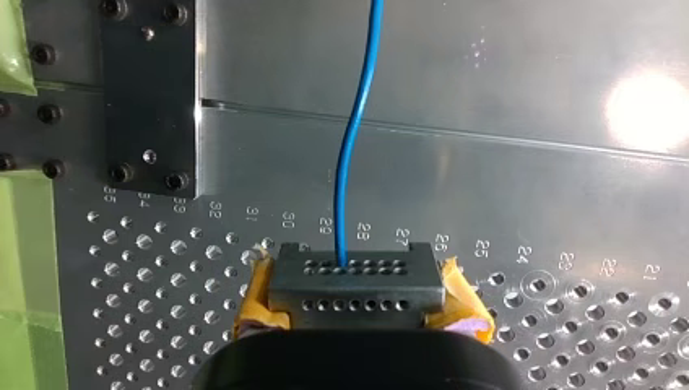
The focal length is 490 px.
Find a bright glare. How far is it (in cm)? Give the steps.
Position in the image: (647, 108)
Opposite edges: (647, 72), (647, 150)
Apparent size = 150 - 72 = 78 px
Physical size ≈ 3.4 cm
Depth = focal length * physical size / apparent size = 490 * 3.4 / 78 = 21.4 cm
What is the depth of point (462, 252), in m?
0.247
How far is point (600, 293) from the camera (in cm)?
24.2
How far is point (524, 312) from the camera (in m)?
0.251
